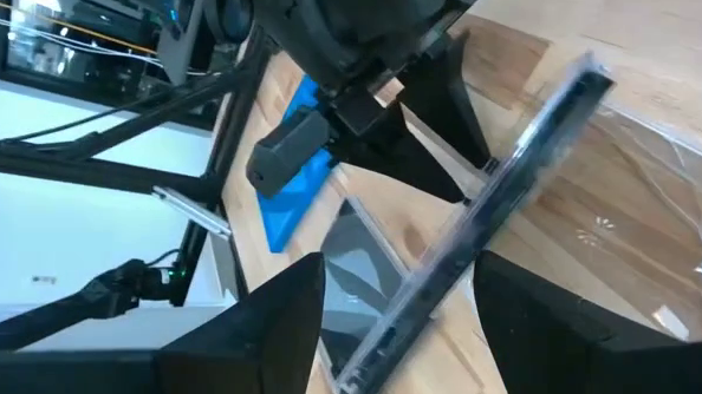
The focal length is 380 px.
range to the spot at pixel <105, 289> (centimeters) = 72.6
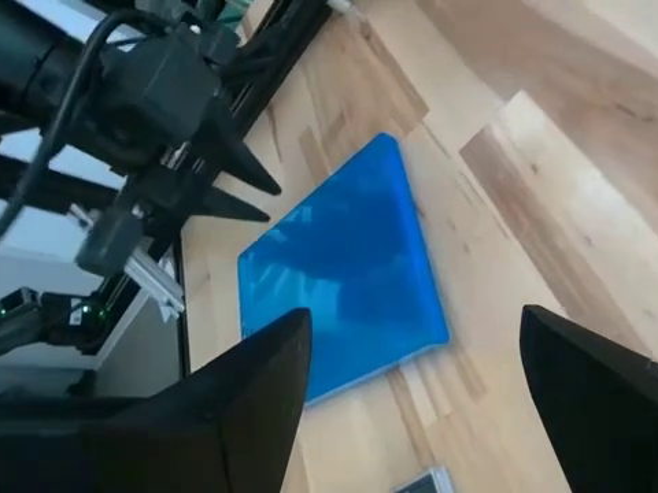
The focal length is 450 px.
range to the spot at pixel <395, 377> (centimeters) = 23.1
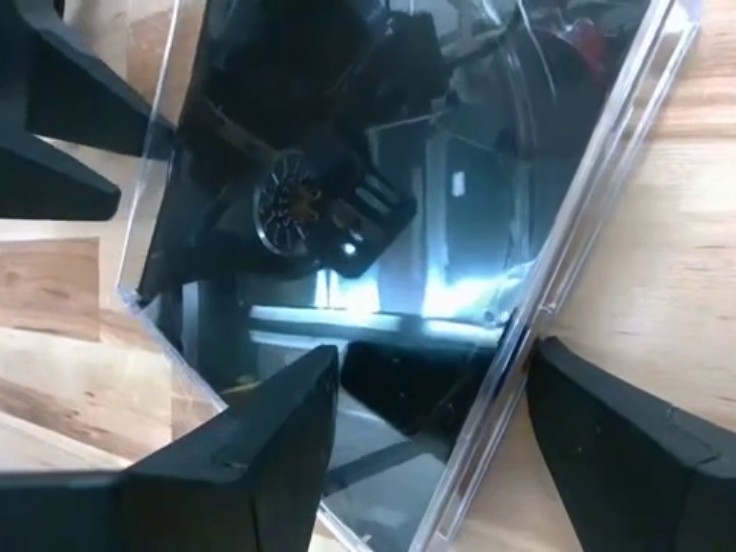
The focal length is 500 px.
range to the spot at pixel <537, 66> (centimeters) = 9.2
